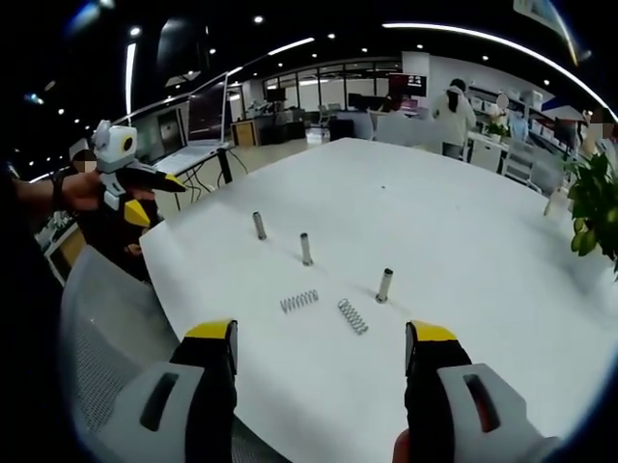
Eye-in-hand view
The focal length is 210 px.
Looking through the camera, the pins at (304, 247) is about 0.310 meters away.
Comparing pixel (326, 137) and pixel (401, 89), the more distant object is pixel (326, 137).
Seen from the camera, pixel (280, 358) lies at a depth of 0.209 meters.
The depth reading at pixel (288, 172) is 0.703 meters.
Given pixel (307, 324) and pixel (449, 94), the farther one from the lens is pixel (449, 94).
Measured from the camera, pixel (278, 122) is 4.688 meters away.
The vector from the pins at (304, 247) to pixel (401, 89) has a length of 3.451 meters.
